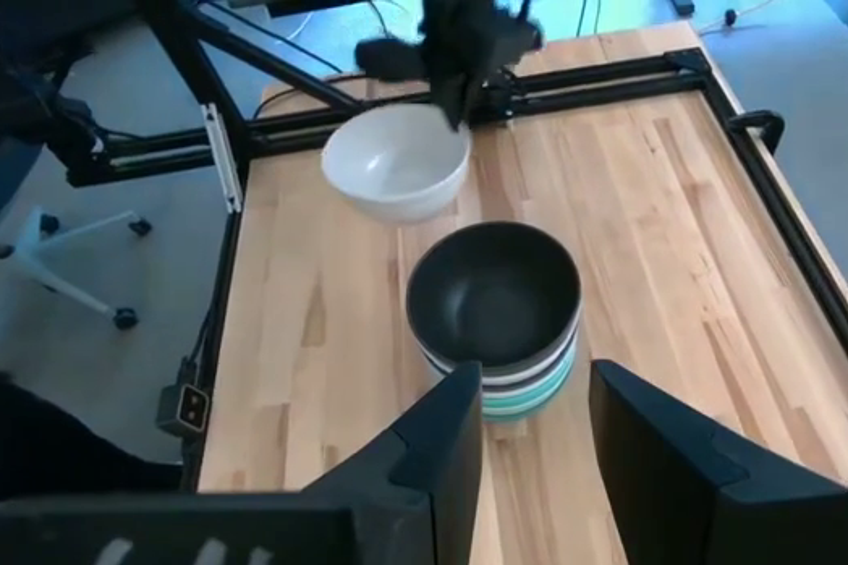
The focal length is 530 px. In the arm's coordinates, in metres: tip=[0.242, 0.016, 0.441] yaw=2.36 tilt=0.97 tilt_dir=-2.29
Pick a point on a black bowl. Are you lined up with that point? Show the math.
Black bowl: pixel (494, 293)
Where the gripper would land, going straight down: below the image
Error right in the image ≈ -0.039 m
Error up in the image ≈ 0.247 m
Image right, in the arm's axes = (cos(yaw), sin(yaw)) = (cos(2.36), sin(2.36)) = (-0.710, 0.704)
Image up, in the arm's axes = (-sin(yaw), cos(yaw)) = (-0.704, -0.710)
Move = error right × image right + error up × image up = -0.039 × (-0.710, 0.704) + 0.247 × (-0.704, -0.710) = (-0.146, -0.203) m
New position = tip + move = (0.242, 0.016) + (-0.146, -0.203) = (0.096, -0.187) m
Distance to move = √((-0.146)² + (-0.203)²) = 0.250 m
Lined up (within 0.02 m)? 0.250 ≥ 0.02, so no
